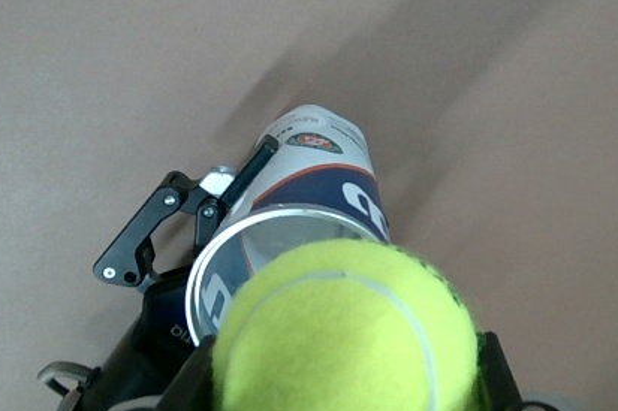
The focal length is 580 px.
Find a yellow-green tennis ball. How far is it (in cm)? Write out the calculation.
Location: (346, 351)
Opposite edges: (214, 370), (476, 370)
Apparent span = 476 - 214 = 262 px
Real span: about 6.1 cm
Depth = focal length * real span / apparent span = 580 * 6.1 / 262 = 13.5 cm
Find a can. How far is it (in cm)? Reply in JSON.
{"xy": [316, 189], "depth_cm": 21.7}
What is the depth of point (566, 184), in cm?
44.0
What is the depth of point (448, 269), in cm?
44.9
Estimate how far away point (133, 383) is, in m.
0.288
